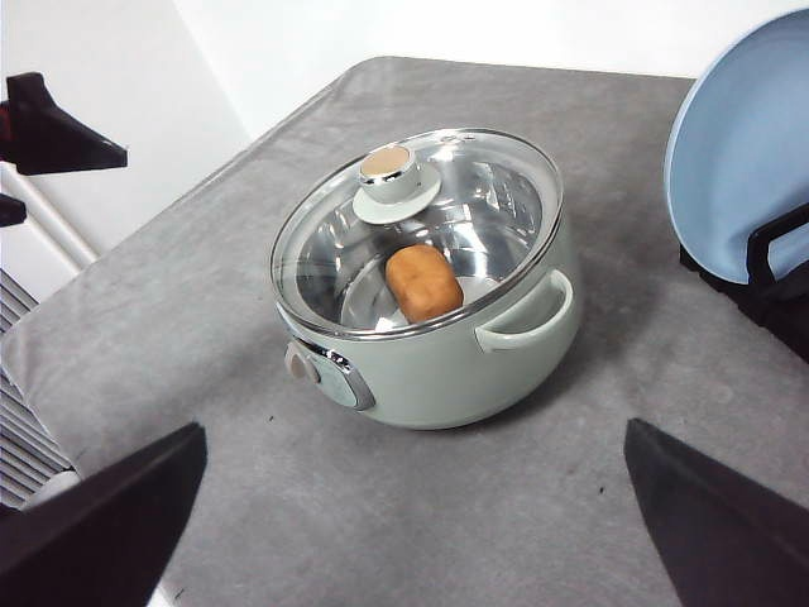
Q1. More than 400 mm wide: is that true of the whole steamer? (Y/N)
A1. N

